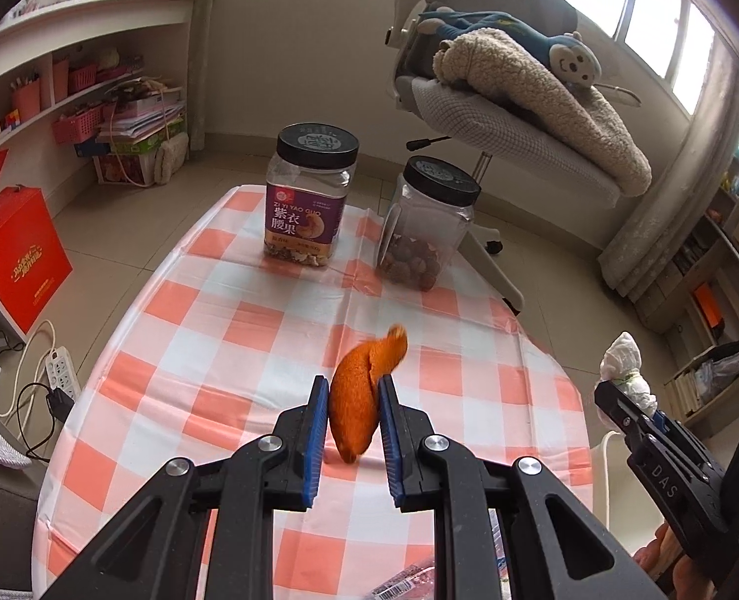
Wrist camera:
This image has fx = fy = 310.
Query: Estimate how far from the lens the orange peel at (359, 394) is. A rough figure will do.
Result: approx. 4 inches
Query: distance from the checkered desk at (201, 330) to the orange peel at (359, 394)? A rough figure will do.
Result: approx. 10 inches
Query: Distance of the checkered desk at (201, 330) from the lens? A rough figure will do.
Result: approx. 12 inches
